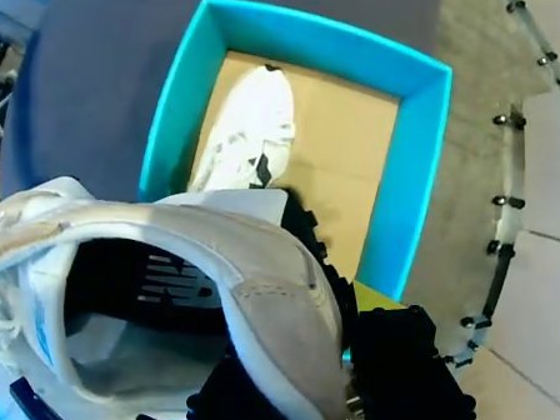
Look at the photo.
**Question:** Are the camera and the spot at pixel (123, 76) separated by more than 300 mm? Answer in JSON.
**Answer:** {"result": true}

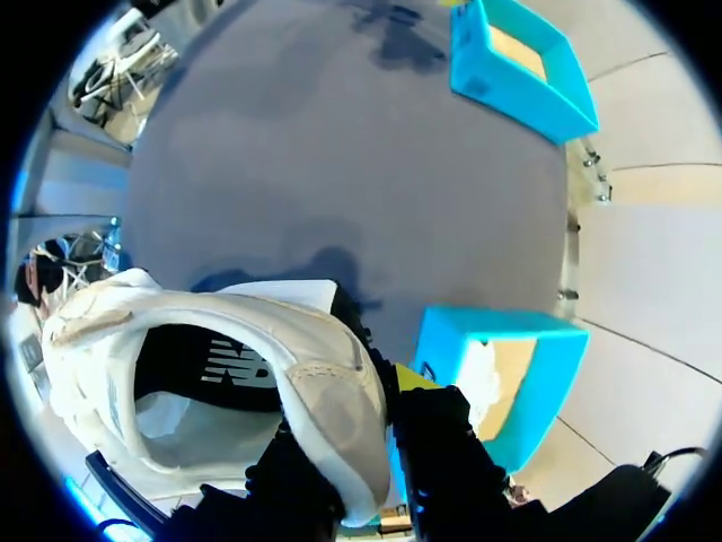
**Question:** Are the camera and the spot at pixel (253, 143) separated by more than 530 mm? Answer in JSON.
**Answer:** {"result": false}

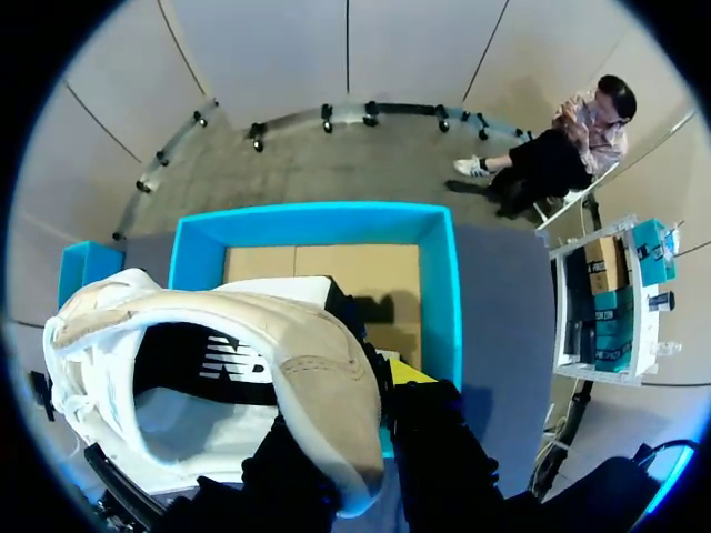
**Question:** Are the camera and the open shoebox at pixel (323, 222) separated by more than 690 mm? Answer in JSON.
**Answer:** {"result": false}

